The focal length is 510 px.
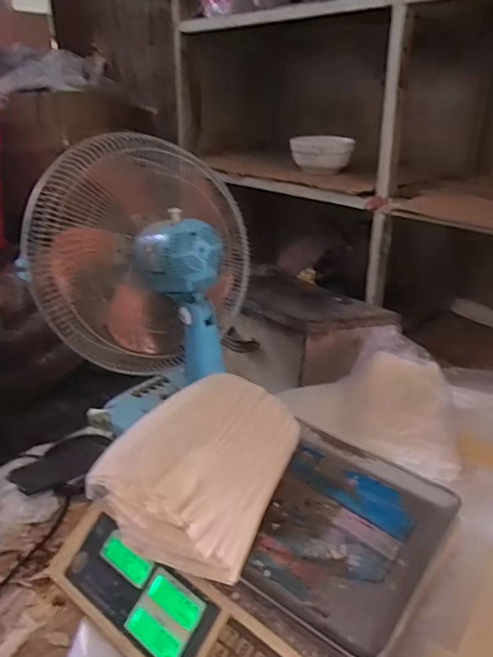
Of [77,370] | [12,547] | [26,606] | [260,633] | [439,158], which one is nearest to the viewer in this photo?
[260,633]

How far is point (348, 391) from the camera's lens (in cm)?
82.1

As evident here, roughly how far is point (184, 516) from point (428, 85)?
3.800 ft

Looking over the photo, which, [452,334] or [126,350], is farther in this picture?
[452,334]

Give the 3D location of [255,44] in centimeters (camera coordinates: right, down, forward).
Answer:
(2.6, -81.3, 146.3)

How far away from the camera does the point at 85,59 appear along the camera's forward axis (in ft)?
6.821

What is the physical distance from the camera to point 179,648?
0.470m

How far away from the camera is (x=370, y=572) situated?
1.571ft

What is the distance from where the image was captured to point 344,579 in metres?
0.472

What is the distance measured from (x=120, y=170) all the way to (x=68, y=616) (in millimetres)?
672

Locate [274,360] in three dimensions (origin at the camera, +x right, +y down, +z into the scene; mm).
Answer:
(56, 64, 1033)

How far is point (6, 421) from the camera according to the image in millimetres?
1697

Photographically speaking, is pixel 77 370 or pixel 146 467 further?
pixel 77 370

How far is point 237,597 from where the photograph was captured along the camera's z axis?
476mm

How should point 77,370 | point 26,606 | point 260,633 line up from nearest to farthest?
1. point 260,633
2. point 26,606
3. point 77,370

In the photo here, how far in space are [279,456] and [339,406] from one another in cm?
24.8

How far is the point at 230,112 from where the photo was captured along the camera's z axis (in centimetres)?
156.0

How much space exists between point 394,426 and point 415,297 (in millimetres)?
791

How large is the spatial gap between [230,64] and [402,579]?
1.429 meters

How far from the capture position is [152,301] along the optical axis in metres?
0.915

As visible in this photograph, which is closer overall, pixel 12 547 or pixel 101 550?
pixel 101 550

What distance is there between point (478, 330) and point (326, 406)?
71.3cm

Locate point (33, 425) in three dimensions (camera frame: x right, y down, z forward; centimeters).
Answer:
(-74.1, 33.8, 177.6)
